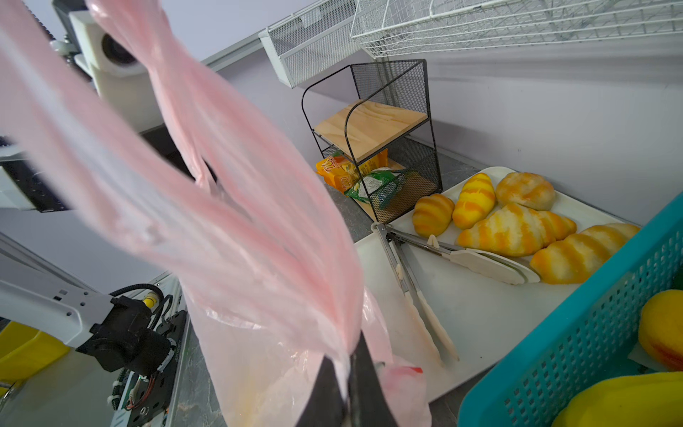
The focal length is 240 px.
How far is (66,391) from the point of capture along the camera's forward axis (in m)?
0.533

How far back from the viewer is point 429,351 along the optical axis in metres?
0.307

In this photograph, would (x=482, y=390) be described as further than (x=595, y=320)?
No

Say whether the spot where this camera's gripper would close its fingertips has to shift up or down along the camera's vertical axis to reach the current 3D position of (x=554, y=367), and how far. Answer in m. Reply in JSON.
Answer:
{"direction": "down", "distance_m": 0.080}

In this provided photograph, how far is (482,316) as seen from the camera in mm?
315

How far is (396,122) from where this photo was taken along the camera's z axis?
45.0cm

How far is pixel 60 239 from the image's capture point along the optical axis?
2.051 feet

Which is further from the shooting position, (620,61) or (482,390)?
(620,61)

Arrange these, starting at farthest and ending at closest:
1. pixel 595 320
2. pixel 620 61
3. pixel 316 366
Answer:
pixel 620 61 → pixel 595 320 → pixel 316 366

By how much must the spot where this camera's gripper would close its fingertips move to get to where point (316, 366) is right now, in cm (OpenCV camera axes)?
(-1.6, 4.0, 4.9)

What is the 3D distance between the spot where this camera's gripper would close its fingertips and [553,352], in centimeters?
21.0

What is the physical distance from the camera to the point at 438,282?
372 mm

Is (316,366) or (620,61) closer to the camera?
(316,366)

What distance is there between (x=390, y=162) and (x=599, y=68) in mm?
406

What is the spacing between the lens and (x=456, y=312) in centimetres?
33.2

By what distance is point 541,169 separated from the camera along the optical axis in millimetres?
433

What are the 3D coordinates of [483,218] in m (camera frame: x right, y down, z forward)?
(0.238, 0.021, 0.413)

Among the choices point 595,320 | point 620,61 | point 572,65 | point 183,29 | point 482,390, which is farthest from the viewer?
point 183,29

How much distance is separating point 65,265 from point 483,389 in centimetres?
98.8

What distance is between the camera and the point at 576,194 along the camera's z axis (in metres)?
0.399

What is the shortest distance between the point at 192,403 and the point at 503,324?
19.33 inches

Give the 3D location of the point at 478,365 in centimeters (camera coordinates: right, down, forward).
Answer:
(15.5, 17.3, 27.6)

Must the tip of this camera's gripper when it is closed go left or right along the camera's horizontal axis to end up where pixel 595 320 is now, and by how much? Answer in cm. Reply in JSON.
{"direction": "right", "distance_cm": 21.9}

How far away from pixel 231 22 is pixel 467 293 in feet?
2.306

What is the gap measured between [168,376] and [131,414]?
6.8 centimetres

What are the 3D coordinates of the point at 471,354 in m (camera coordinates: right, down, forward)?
(0.152, 0.168, 0.288)

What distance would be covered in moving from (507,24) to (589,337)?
274mm
